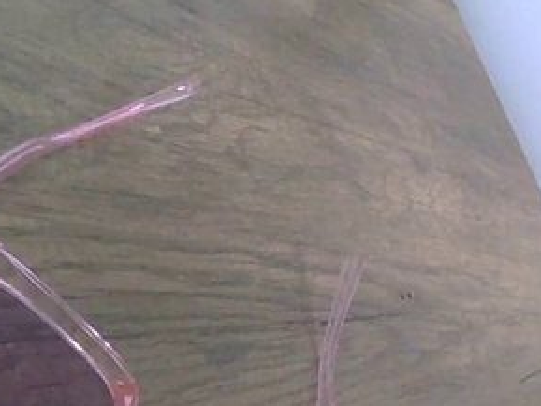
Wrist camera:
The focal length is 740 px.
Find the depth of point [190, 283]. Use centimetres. 26.4 centimetres.
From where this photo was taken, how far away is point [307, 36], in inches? About 17.4 inches from the camera.
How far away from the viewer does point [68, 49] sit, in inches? Maybe 11.1 inches.
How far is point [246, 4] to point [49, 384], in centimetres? About 25.6 centimetres.
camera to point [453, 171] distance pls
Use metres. Around 0.521 metres.
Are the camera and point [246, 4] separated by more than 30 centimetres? Yes
